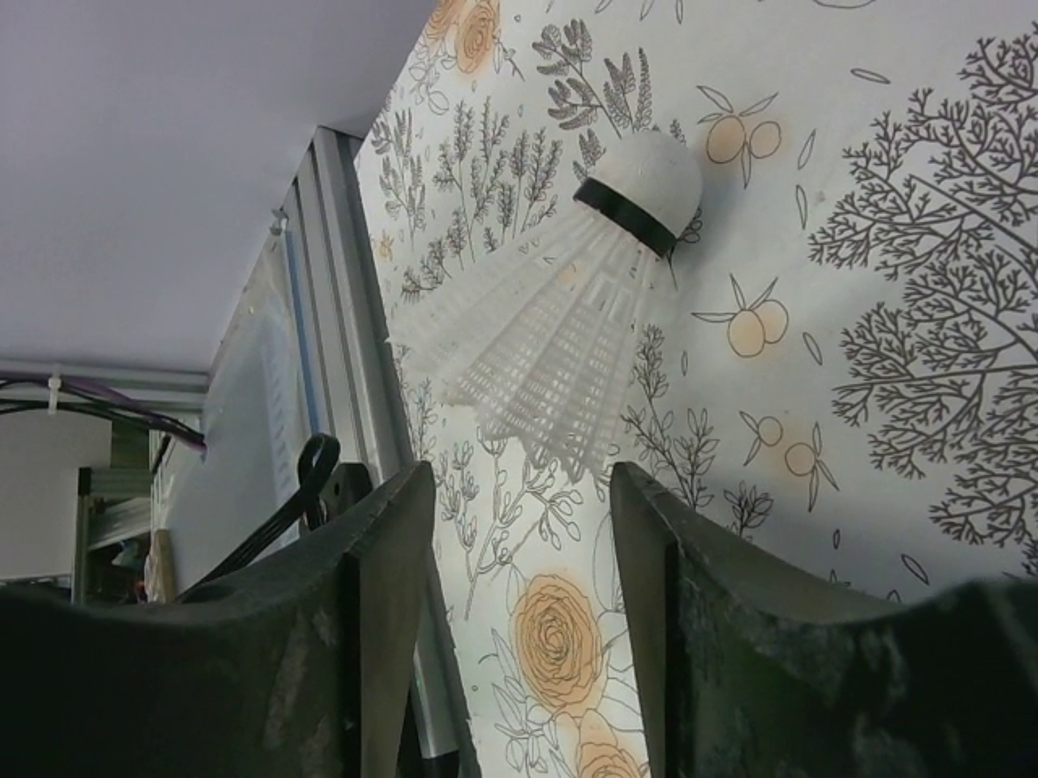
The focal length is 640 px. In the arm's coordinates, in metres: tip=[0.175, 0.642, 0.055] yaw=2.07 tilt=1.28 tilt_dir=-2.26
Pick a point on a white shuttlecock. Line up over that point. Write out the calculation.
White shuttlecock: pixel (589, 276)
Where the gripper would land: (617, 485)
Offset right in the image: about 0.020 m, after correcting for the viewing angle (in raw pixels, the point is left of the landing spot)
Offset up in the image: about 0.046 m
Image right, in the arm's axes = (cos(yaw), sin(yaw)) = (cos(2.07), sin(2.07)) = (-0.479, 0.878)
Image up, in the arm's axes = (-sin(yaw), cos(yaw)) = (-0.878, -0.479)
Move = offset right * image right + offset up * image up = 0.020 * (-0.479, 0.878) + 0.046 * (-0.878, -0.479) = (-0.050, -0.004) m
Target = tip + move = (0.175, 0.642) + (-0.050, -0.004) = (0.125, 0.638) m
Length of the move = sqrt((-0.050)^2 + (-0.004)^2) = 0.050 m
Lined up already (within 0.02 m)? 0.050 >= 0.02, so no
